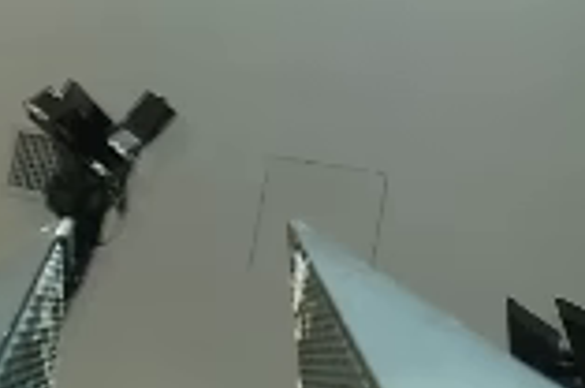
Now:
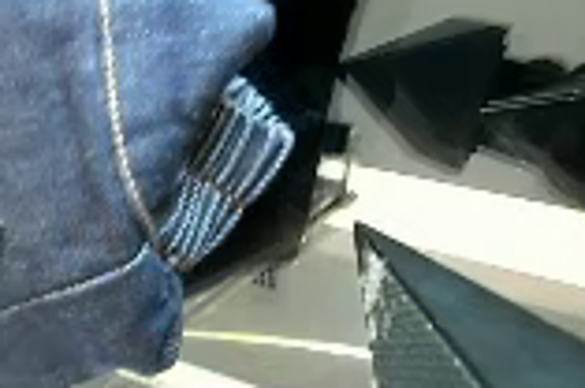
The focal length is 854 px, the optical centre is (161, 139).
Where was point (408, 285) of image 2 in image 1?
on the gripper
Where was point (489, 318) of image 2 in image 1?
on the gripper
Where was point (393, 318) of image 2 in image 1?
on the gripper
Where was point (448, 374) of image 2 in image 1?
on the gripper
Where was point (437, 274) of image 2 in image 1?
on the gripper
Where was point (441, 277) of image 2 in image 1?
on the gripper
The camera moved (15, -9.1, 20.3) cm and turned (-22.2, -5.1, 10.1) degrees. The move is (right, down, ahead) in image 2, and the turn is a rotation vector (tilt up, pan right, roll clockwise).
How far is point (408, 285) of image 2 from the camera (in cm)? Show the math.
Match in image 1: it moves with the camera, so can't triangulate
Depth ≈ 14.0 cm
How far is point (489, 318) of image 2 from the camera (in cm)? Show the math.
Match in image 1: it moves with the camera, so can't triangulate
Depth ≈ 12.4 cm
